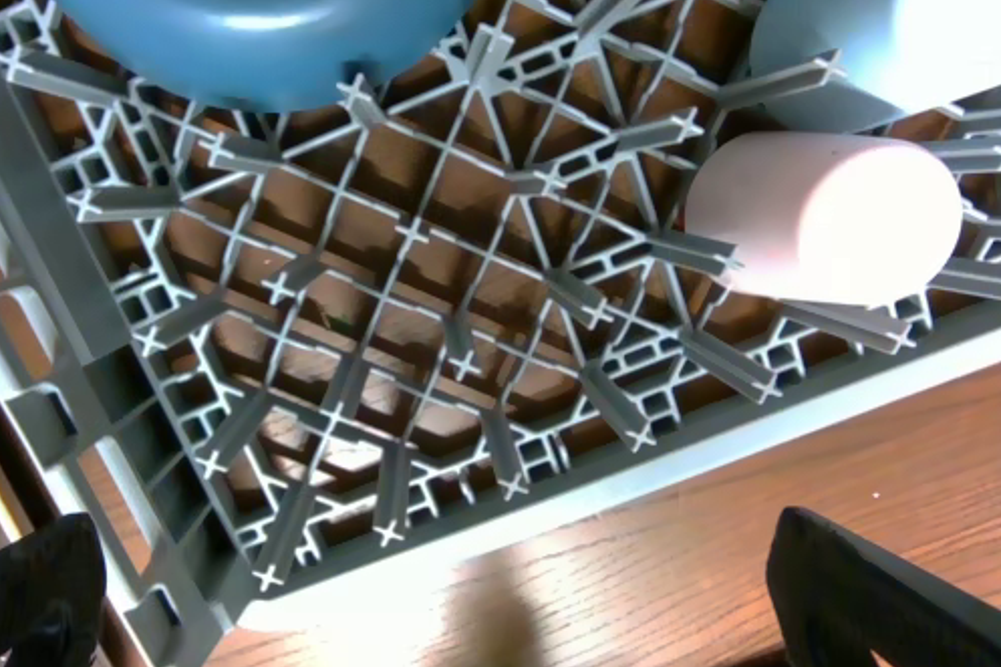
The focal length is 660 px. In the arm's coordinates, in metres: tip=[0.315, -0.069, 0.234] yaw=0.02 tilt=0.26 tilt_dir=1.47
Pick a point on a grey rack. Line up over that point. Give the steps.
Grey rack: at (405, 432)
Where the gripper would land: (426, 318)
Offset right in the picture ≈ -0.010 m
Offset up in the picture ≈ -0.060 m
Picture right, in the arm's axes = (cos(yaw), sin(yaw)) = (cos(0.02), sin(0.02)) = (1.000, 0.020)
Picture up, in the arm's axes = (-sin(yaw), cos(yaw)) = (-0.020, 1.000)
Move = offset right × picture right + offset up × picture up = -0.010 × (1.000, 0.020) + (-0.060) × (-0.020, 1.000) = (-0.009, -0.060) m
Target = tip + move = (0.315, -0.069) + (-0.009, -0.060) = (0.306, -0.129) m
Length of the move = √((-0.009)² + (-0.060)²) = 0.061 m
Lined up already (within 0.02 m)? 0.061 ≥ 0.02, so no
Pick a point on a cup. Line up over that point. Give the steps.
Cup: at (828, 210)
Where the gripper would land: (426, 318)
Offset right in the picture ≈ 0.137 m
Offset up in the picture ≈ 0.053 m
Picture right, in the arm's axes = (cos(yaw), sin(yaw)) = (cos(0.02), sin(0.02)) = (1.000, 0.020)
Picture up, in the arm's axes = (-sin(yaw), cos(yaw)) = (-0.020, 1.000)
Move = offset right × picture right + offset up × picture up = 0.137 × (1.000, 0.020) + 0.053 × (-0.020, 1.000) = (0.136, 0.056) m
Target = tip + move = (0.315, -0.069) + (0.136, 0.056) = (0.451, -0.013) m
Length of the move = √(0.136² + 0.056²) = 0.147 m
Lined up already (within 0.02 m)? 0.147 ≥ 0.02, so no
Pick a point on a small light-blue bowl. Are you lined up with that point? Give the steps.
Small light-blue bowl: at (891, 41)
Where the gripper would land: (426, 318)
Offset right in the picture ≈ 0.155 m
Offset up in the picture ≈ 0.110 m
Picture right, in the arm's axes = (cos(yaw), sin(yaw)) = (cos(0.02), sin(0.02)) = (1.000, 0.020)
Picture up, in the arm's axes = (-sin(yaw), cos(yaw)) = (-0.020, 1.000)
Move = offset right × picture right + offset up × picture up = 0.155 × (1.000, 0.020) + 0.110 × (-0.020, 1.000) = (0.153, 0.113) m
Target = tip + move = (0.315, -0.069) + (0.153, 0.113) = (0.468, 0.044) m
Length of the move = √(0.153² + 0.113²) = 0.190 m
Lined up (within 0.02 m)? 0.190 ≥ 0.02, so no
